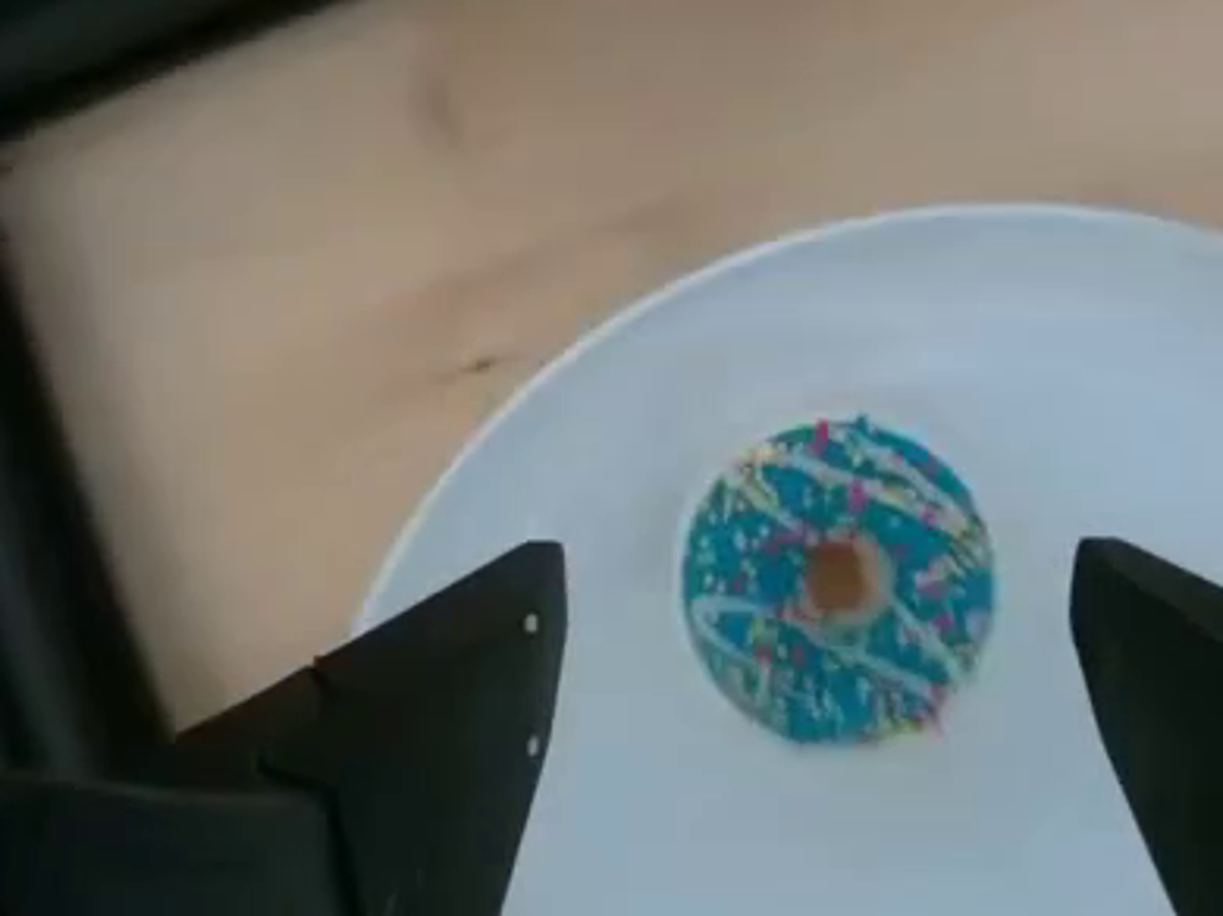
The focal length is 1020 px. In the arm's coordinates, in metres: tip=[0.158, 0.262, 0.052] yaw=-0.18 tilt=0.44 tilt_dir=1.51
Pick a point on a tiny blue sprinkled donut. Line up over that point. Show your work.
Tiny blue sprinkled donut: at (838, 578)
Spot straight below the gripper: (822, 572)
Error right in the image ~ 0.002 m
Error up in the image ~ -0.001 m
Image right, in the arm's axes = (cos(yaw), sin(yaw)) = (cos(-0.18), sin(-0.18)) = (0.984, -0.179)
Image up, in the arm's axes = (-sin(yaw), cos(yaw)) = (0.179, 0.984)
Move = error right * image right + error up * image up = 0.002 * (0.984, -0.179) + (-0.001) * (0.179, 0.984) = (0.002, -0.001) m
Goal = tip + move = (0.158, 0.262) + (0.002, -0.001) = (0.160, 0.261) m
Length of the move = sqrt(0.002**2 + (-0.001)**2) = 0.002 m
Lined up before the move (within 0.02 m)? 0.002 < 0.02, so yes
